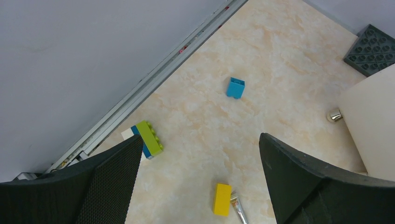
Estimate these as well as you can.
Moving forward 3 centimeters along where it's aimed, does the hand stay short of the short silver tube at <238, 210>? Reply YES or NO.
NO.
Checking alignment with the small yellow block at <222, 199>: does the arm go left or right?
For the small yellow block at <222, 199>, it's right.
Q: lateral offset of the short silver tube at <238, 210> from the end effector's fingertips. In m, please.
From here, 0.068 meters to the right.
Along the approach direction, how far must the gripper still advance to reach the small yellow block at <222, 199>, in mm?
26 millimeters forward.
